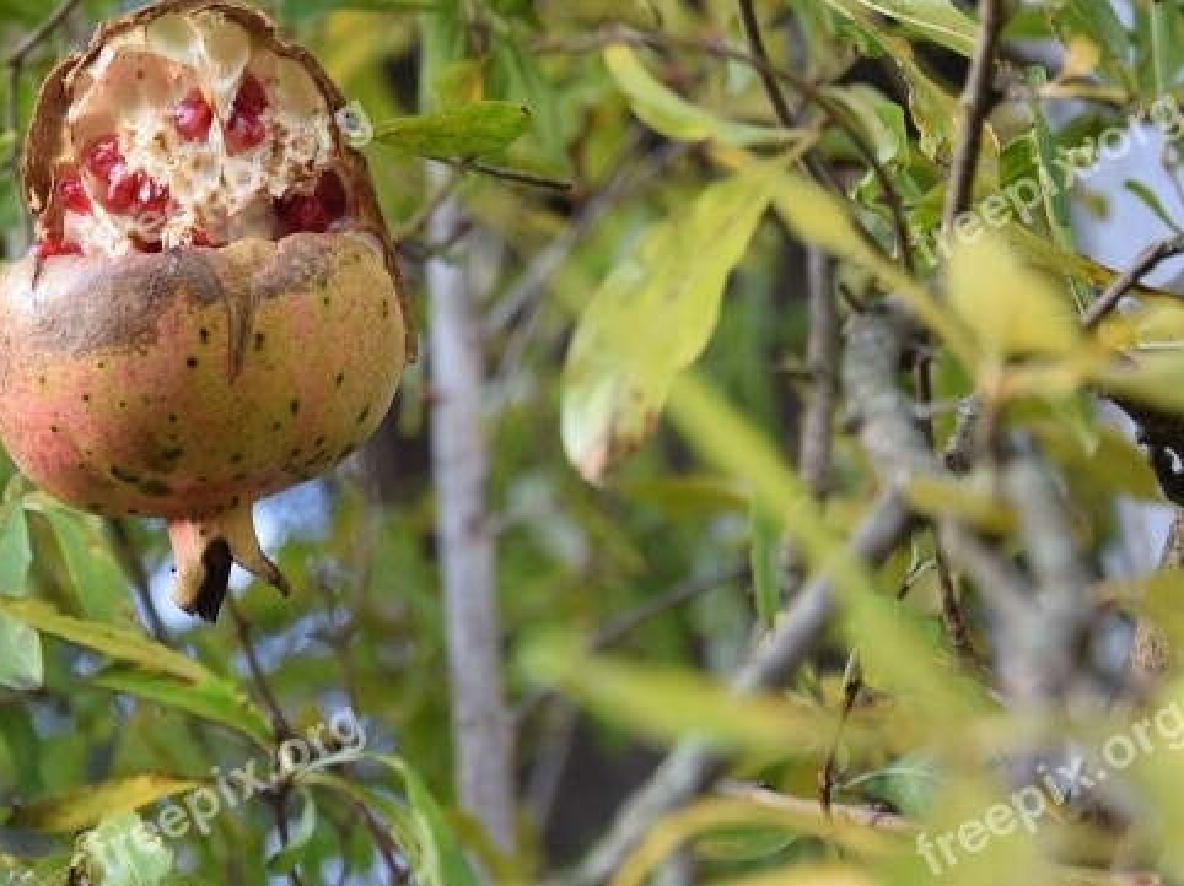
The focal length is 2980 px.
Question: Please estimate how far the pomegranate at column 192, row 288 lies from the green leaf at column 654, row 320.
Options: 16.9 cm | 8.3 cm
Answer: 8.3 cm

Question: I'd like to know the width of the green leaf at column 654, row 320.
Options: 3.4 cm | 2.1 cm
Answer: 2.1 cm

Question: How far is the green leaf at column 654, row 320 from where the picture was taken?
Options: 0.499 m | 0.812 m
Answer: 0.499 m

